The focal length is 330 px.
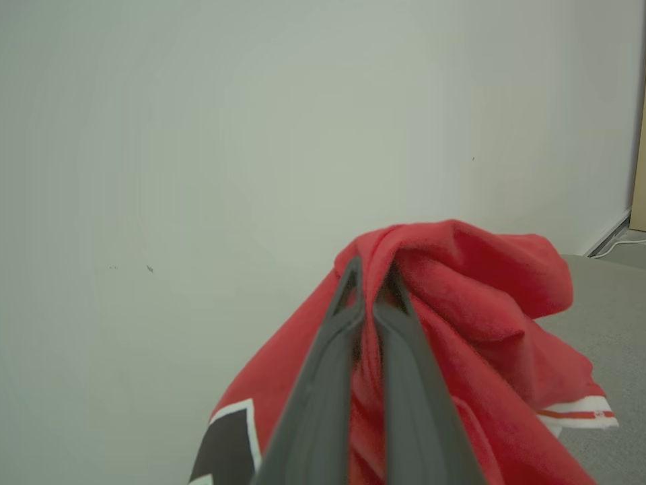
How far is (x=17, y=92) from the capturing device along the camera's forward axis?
300 mm

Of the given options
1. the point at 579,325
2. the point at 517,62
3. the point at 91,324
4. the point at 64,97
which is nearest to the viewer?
the point at 64,97

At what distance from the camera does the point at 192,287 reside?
1.315ft

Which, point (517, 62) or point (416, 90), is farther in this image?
point (517, 62)

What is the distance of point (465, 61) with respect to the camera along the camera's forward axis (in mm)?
534

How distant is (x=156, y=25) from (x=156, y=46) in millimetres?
20

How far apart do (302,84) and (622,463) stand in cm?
52.9

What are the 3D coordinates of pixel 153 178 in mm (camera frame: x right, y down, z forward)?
(-177, -68, 362)

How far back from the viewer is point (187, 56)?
35.4 centimetres

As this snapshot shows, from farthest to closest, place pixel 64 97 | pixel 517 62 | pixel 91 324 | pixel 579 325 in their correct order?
pixel 517 62 > pixel 579 325 > pixel 91 324 > pixel 64 97

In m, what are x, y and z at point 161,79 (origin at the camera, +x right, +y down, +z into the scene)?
(-0.165, -0.167, 0.348)

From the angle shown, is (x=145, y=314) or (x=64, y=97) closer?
(x=64, y=97)

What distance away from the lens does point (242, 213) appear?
413 millimetres

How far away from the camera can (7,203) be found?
0.312 metres

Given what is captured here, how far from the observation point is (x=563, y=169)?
0.762 metres

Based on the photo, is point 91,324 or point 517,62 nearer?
point 91,324

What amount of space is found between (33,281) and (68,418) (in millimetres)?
151

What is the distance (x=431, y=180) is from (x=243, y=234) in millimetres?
324

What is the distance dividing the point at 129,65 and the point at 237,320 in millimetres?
301

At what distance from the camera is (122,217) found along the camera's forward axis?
1.171 ft

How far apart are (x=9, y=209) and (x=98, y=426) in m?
0.243

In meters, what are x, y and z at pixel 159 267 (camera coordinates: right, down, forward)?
(-0.178, 0.027, 0.382)

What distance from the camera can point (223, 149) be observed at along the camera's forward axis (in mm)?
388
